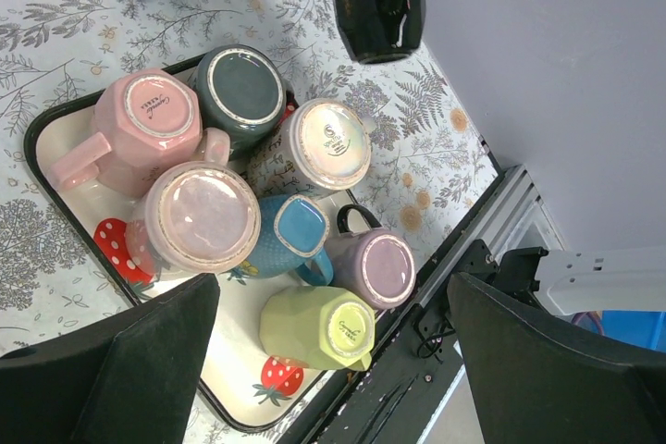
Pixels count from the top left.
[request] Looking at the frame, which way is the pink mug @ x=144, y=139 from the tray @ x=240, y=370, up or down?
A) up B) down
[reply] A
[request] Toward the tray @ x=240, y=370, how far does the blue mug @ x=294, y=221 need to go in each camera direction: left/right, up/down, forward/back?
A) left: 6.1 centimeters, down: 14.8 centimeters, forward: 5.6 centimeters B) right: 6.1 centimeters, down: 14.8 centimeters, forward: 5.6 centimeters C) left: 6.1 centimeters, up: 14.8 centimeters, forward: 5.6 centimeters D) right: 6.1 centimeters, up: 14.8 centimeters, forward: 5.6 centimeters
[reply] A
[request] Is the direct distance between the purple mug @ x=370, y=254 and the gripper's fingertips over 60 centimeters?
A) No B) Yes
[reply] A
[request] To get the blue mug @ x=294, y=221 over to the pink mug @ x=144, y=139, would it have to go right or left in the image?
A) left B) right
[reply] A
